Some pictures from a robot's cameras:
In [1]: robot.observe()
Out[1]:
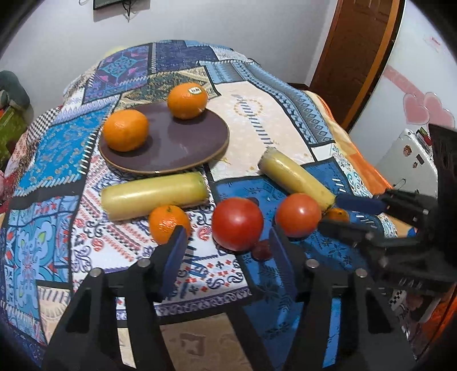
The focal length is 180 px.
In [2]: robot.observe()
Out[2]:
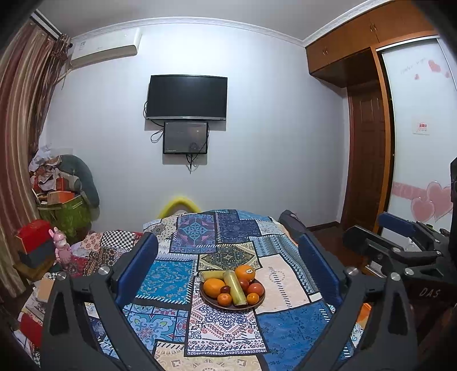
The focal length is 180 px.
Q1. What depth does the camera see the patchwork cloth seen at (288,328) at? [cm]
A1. around 30.2 centimeters

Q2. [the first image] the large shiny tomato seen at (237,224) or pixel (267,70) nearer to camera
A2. the large shiny tomato seen at (237,224)

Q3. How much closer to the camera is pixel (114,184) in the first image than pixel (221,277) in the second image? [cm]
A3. 30.2 centimeters

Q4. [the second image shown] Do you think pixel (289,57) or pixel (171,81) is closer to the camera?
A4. pixel (171,81)

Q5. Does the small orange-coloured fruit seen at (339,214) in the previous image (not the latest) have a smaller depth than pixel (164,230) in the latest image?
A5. yes

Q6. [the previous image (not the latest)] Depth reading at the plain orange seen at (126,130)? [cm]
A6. around 17.8 centimeters

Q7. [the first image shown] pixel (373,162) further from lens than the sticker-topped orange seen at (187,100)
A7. yes

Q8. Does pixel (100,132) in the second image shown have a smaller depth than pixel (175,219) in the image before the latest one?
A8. no

